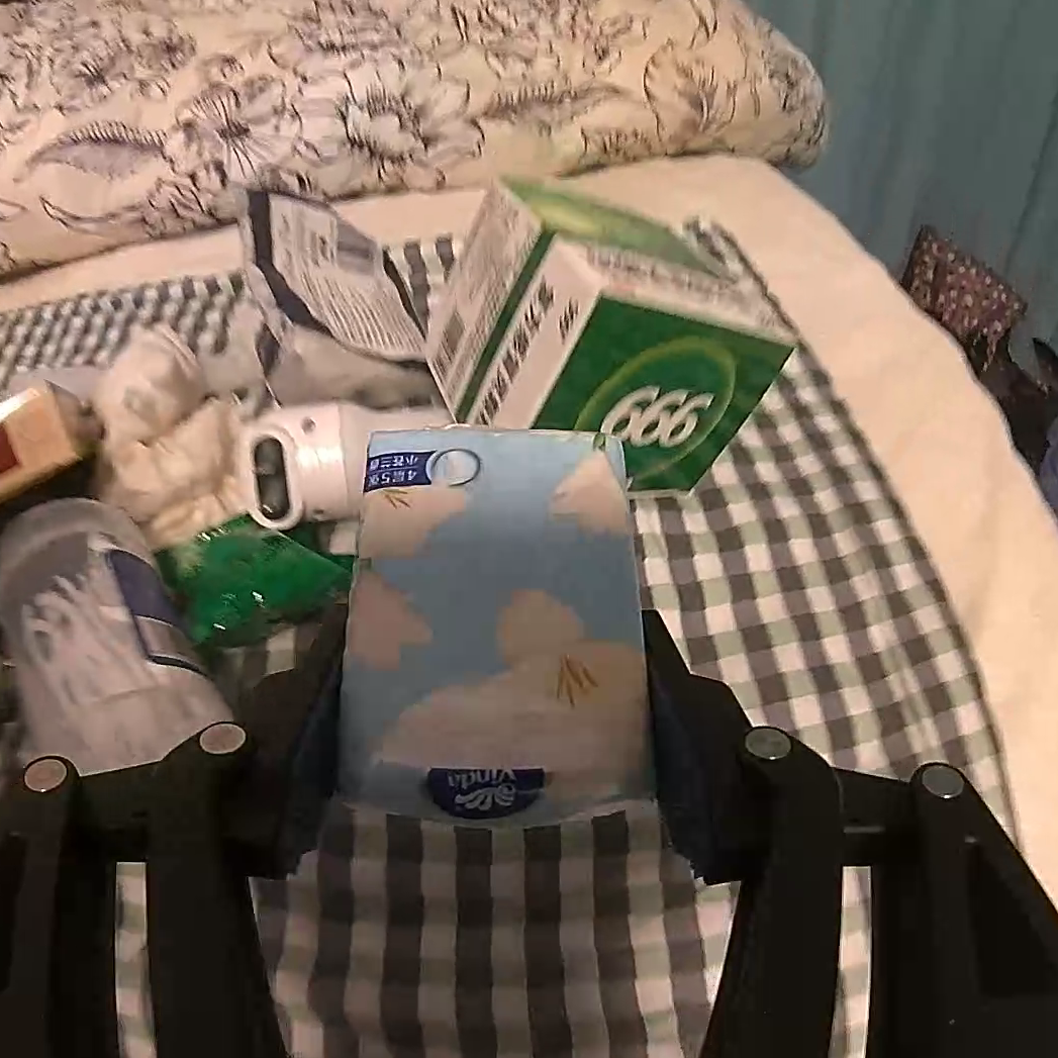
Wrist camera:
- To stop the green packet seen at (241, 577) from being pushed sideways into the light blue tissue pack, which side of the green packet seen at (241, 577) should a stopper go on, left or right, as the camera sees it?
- Right.
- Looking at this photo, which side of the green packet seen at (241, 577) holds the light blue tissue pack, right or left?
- Right.
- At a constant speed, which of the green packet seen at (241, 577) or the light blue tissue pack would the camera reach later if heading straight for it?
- The green packet.
